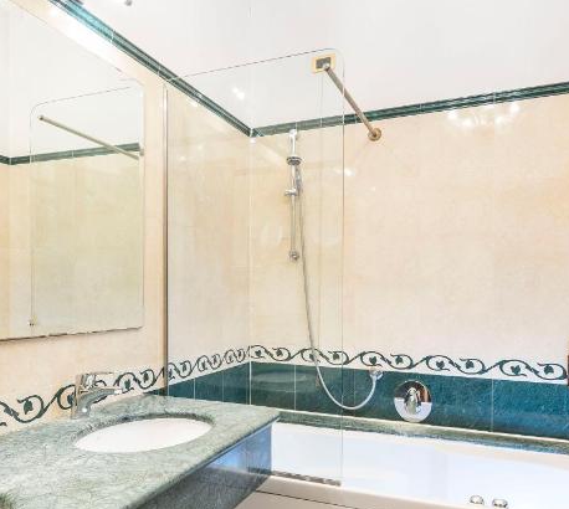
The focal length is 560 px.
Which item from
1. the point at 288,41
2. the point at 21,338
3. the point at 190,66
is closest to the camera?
the point at 21,338

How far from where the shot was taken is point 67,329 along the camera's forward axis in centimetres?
163

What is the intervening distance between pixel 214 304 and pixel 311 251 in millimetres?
496

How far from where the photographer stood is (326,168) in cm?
255

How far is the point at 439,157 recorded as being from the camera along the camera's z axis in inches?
107

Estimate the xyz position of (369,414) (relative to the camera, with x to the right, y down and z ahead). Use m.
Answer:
(0.40, 0.79, 2.75)

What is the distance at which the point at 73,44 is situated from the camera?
173 centimetres

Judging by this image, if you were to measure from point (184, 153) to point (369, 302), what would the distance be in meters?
1.14

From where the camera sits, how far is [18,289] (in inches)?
57.2

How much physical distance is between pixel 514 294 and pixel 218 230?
133 centimetres

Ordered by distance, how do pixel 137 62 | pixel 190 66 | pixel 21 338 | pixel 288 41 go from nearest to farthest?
pixel 21 338 < pixel 137 62 < pixel 190 66 < pixel 288 41

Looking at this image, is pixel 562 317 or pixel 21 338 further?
pixel 562 317

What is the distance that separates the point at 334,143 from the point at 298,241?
1.49 feet

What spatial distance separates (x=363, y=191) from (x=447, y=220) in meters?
0.41

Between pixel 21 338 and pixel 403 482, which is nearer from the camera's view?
pixel 21 338

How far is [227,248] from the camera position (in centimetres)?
257

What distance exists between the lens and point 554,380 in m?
2.51

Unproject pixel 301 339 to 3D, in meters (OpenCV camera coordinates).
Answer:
(0.07, 0.40, 2.59)

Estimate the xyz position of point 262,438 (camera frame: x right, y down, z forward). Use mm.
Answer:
(-73, 581, 1717)

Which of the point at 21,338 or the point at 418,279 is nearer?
the point at 21,338

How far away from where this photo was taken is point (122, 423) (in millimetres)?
1654

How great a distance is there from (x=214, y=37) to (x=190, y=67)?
32cm

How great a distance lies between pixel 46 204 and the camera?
63.0 inches
